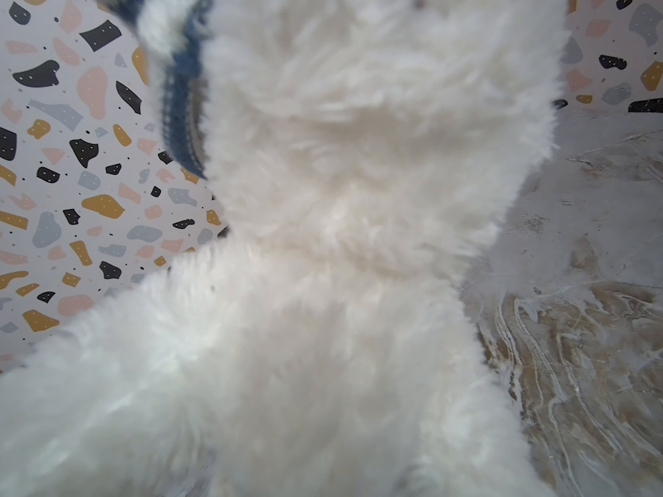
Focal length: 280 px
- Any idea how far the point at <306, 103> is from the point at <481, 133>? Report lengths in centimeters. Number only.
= 4.0
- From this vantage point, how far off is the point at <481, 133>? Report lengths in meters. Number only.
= 0.065
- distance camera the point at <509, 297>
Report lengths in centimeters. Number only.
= 32.6
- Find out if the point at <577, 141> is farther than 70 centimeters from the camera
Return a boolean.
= false
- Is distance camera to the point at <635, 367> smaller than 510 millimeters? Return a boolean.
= true
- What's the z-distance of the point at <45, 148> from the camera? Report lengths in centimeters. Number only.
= 44.8
